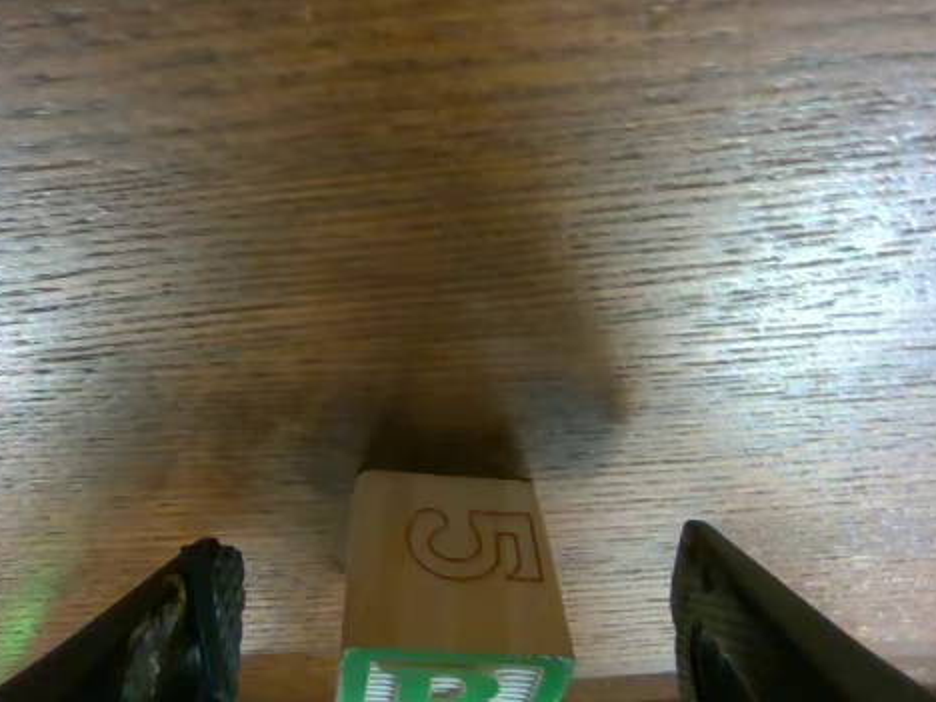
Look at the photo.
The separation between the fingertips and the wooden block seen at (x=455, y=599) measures 1.1 centimetres.
